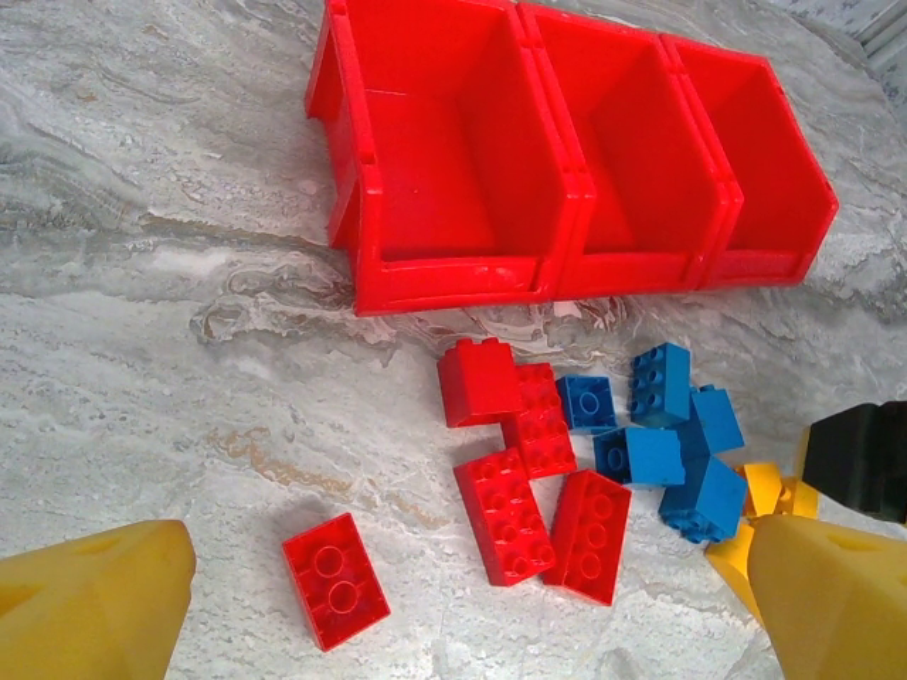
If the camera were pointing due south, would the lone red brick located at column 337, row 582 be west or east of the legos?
east
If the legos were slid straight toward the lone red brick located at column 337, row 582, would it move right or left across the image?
left
